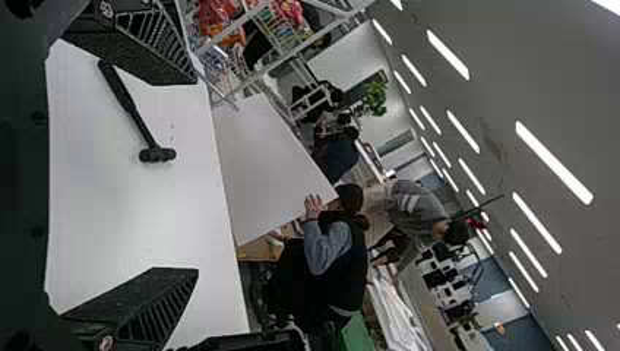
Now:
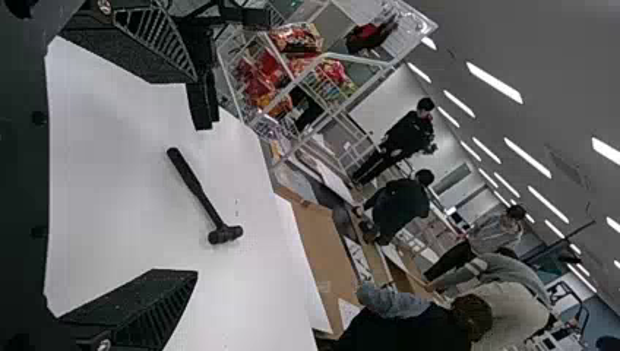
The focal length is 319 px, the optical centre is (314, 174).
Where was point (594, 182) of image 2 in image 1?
[511, 161]
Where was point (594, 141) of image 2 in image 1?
[517, 124]
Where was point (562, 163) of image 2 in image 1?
[489, 140]
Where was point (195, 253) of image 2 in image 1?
[125, 168]
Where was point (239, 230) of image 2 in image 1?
[172, 153]
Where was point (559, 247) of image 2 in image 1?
[472, 214]
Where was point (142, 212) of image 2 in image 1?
[67, 119]
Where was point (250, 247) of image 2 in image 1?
[181, 170]
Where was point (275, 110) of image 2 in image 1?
[226, 42]
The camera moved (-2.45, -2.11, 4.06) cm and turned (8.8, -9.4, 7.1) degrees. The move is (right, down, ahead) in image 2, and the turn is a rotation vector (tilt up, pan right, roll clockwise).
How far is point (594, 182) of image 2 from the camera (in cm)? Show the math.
In image 1: (511, 161)
Lens distortion: small
With the camera's turn undone = (511, 161) rotated by (-8.8, 9.4, -7.1) degrees = (592, 181)
Parallax in x = 592 - 594 = -2 px, too small to triangulate
Estimated depth ≈ 454.9 cm
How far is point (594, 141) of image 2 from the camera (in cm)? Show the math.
In image 1: (517, 124)
Lens distortion: small
With the camera's turn undone = (517, 124) rotated by (-8.8, 9.4, -7.1) degrees = (589, 139)
Parallax in x = 589 - 594 = -5 px, too small to triangulate
Estimated depth ≈ 361.3 cm
